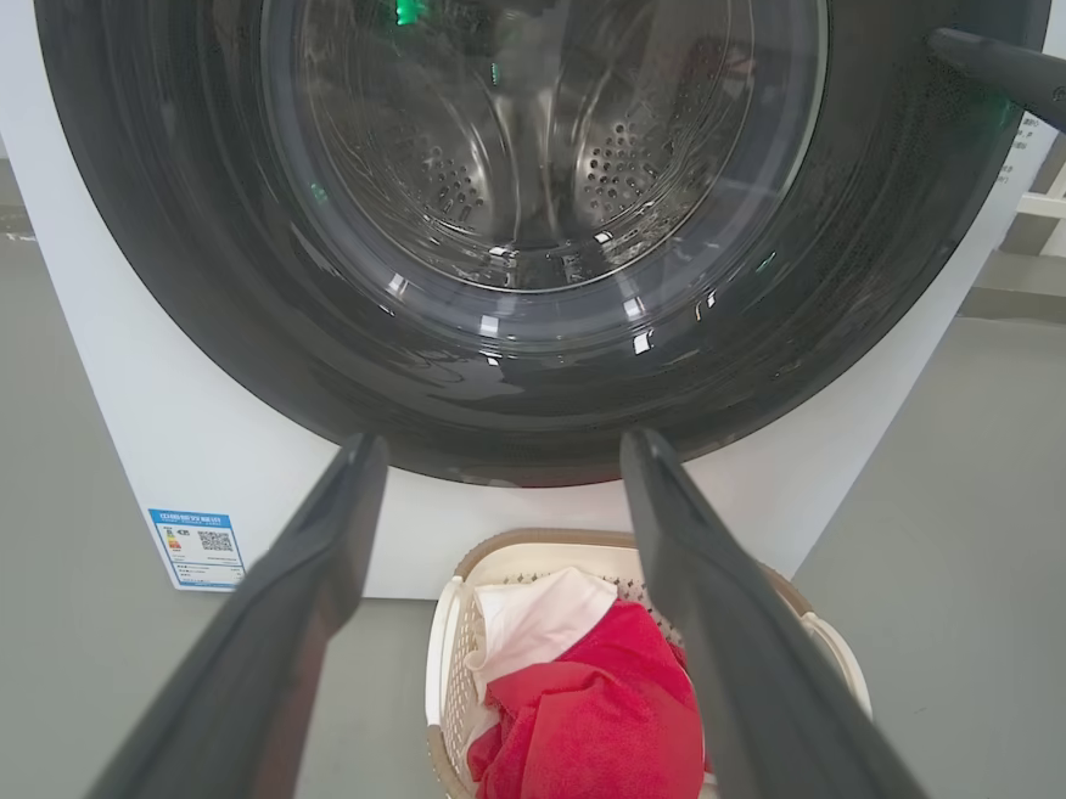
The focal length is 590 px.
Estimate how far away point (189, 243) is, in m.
0.32
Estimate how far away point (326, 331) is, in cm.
36.6
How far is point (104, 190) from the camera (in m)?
0.30
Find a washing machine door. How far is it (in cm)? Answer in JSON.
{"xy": [212, 230], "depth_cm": 32.4}
